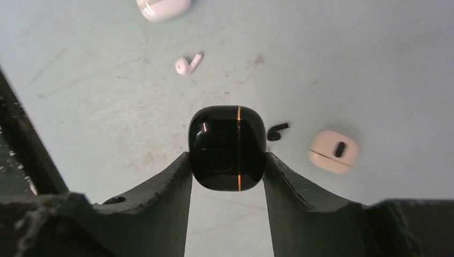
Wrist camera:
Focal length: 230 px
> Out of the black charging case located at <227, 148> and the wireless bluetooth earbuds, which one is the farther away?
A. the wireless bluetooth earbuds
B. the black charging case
A. the wireless bluetooth earbuds
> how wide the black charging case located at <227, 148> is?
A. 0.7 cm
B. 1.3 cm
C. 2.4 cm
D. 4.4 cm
D. 4.4 cm
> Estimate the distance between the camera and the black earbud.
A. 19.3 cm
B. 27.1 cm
B. 27.1 cm
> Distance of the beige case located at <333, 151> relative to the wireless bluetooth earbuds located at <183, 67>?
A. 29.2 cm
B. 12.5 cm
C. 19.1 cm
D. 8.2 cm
C. 19.1 cm
